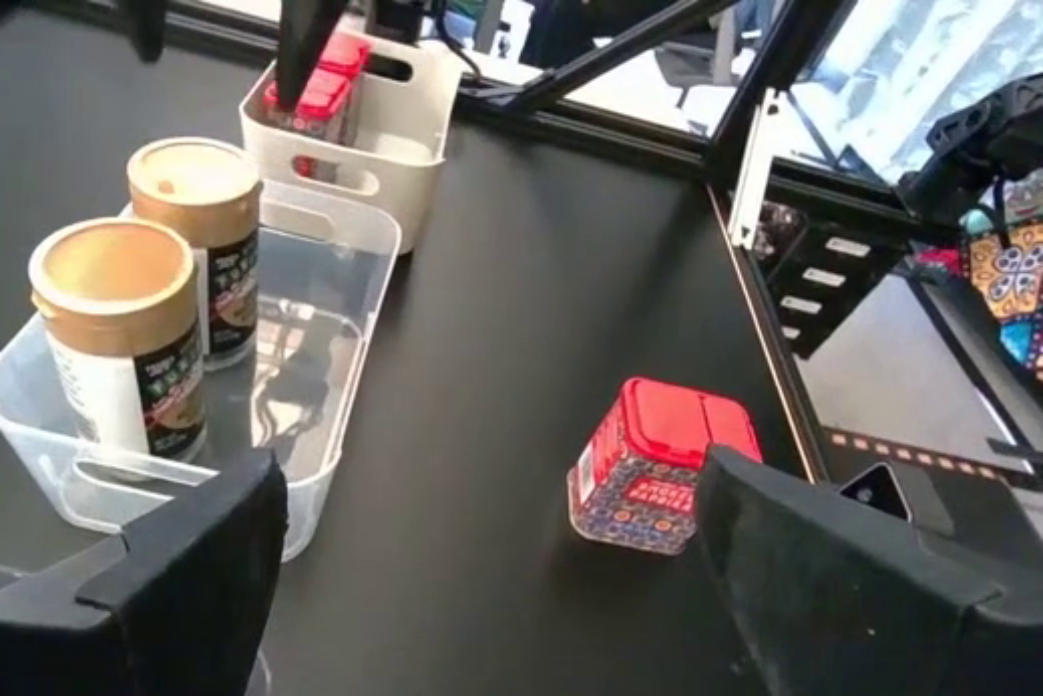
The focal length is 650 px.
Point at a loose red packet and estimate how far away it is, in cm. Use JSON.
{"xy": [654, 463], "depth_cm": 30.0}
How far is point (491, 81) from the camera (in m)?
0.71
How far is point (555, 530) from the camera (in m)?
0.35
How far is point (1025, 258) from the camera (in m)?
2.30
